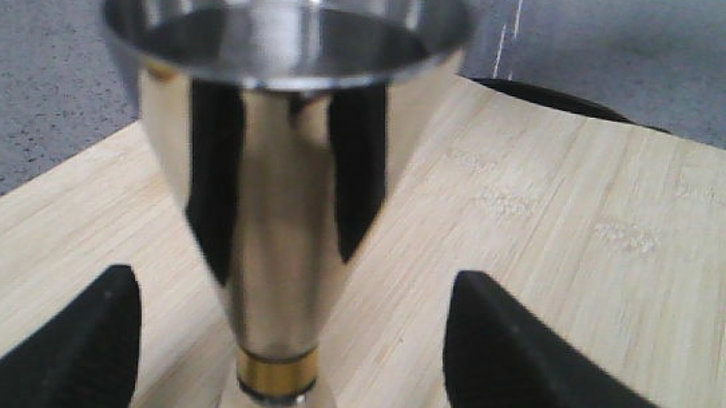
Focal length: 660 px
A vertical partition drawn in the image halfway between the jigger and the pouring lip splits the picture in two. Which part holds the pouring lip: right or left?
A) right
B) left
A
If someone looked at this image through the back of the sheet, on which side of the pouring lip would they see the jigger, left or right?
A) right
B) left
A
